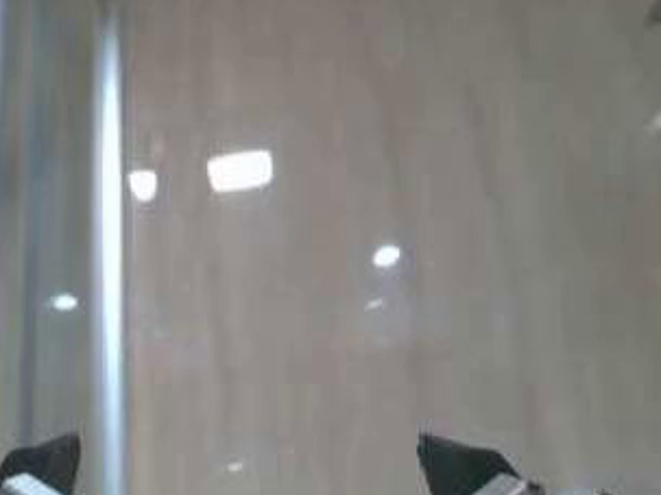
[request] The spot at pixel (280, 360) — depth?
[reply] 128.1 centimeters.
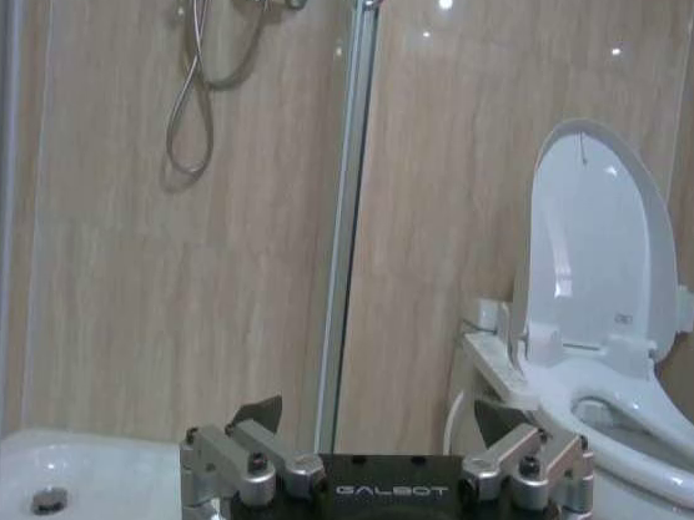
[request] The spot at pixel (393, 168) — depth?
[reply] 126.6 centimeters.
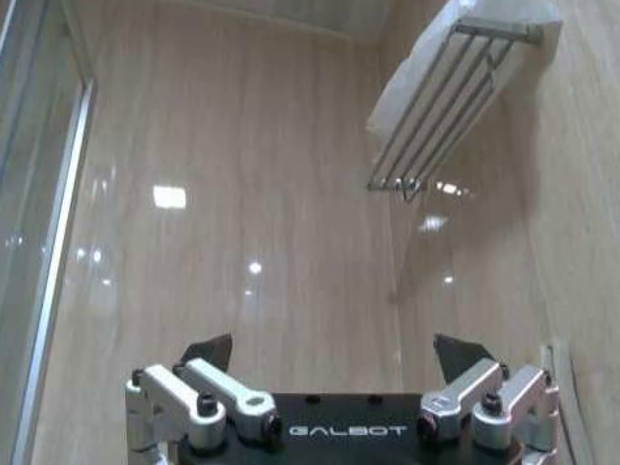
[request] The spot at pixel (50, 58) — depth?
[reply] 118.5 centimeters.
